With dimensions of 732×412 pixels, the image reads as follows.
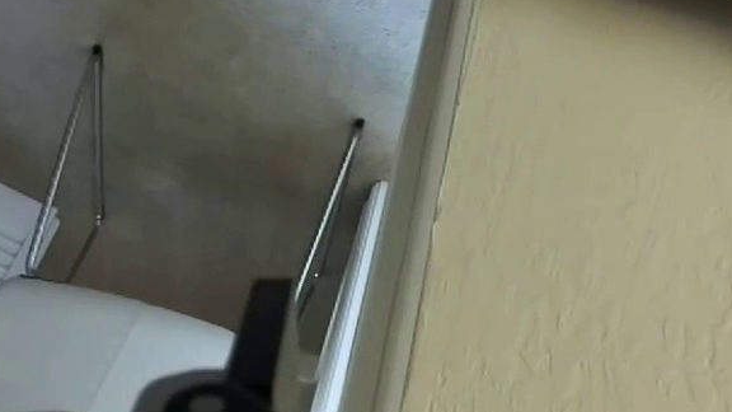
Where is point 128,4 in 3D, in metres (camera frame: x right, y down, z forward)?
(-0.412, -0.351, 1.621)

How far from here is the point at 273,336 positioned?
5.29 inches

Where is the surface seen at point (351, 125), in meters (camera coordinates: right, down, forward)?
(-0.027, -0.152, 1.743)

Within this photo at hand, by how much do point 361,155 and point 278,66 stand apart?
0.252 meters

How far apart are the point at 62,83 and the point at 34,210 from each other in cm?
40.9

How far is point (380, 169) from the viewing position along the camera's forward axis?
1.820m

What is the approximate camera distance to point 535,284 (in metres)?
0.492

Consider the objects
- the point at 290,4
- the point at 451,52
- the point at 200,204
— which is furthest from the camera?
the point at 200,204

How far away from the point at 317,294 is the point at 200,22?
71.5 cm

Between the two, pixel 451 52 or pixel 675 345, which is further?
pixel 451 52

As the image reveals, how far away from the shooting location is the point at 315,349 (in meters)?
2.041

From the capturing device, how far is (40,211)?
1973 millimetres

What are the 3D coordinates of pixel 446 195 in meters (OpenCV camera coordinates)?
(0.045, -0.006, 0.518)

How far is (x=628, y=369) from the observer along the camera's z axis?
0.470m

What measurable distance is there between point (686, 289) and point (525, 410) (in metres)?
0.127

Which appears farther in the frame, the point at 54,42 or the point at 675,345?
the point at 54,42

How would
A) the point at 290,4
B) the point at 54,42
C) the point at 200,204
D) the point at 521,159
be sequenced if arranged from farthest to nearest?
the point at 200,204
the point at 54,42
the point at 290,4
the point at 521,159

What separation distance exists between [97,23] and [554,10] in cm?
122.2

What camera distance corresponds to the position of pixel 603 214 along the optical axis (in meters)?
0.528

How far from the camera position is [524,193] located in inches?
20.76

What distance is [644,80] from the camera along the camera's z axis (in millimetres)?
598

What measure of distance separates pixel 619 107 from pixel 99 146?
1.535 meters

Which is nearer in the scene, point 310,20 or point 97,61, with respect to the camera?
point 310,20
